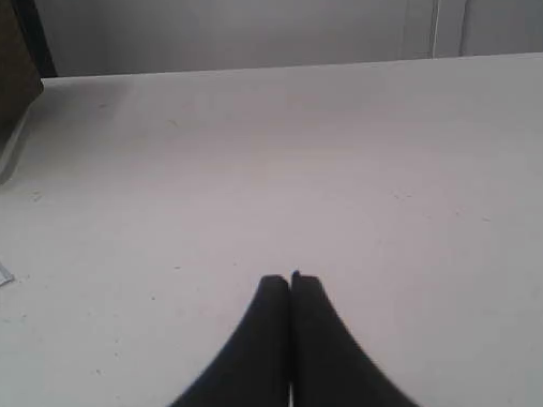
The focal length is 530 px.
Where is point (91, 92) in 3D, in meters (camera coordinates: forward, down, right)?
(0.677, -0.142, -0.230)

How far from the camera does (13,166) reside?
0.53 m

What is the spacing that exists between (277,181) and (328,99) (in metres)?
0.19

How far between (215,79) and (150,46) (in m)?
0.44

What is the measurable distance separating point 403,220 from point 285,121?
0.689 ft

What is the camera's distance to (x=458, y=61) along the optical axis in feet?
2.26

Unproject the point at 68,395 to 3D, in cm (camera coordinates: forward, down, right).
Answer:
(30.5, 10.6, -11.3)

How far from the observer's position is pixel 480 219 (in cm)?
41.1

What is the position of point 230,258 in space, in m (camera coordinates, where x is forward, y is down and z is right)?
(0.391, 0.040, -0.030)

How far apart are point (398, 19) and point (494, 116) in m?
0.50

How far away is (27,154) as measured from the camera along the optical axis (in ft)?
1.80

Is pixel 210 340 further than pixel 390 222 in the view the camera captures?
No

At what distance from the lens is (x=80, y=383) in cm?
31.1

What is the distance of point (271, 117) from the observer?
58.8 cm

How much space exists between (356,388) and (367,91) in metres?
0.59

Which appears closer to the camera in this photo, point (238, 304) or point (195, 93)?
point (238, 304)

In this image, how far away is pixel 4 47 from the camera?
547 mm

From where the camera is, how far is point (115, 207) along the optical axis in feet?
1.50

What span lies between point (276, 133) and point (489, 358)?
31.9 centimetres

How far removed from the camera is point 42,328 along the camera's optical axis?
348 mm

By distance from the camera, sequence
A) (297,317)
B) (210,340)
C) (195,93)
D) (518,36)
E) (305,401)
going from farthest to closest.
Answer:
(518,36), (195,93), (210,340), (297,317), (305,401)

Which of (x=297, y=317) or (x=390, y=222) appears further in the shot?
(x=390, y=222)

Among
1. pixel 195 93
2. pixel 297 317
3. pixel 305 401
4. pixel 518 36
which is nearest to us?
pixel 305 401
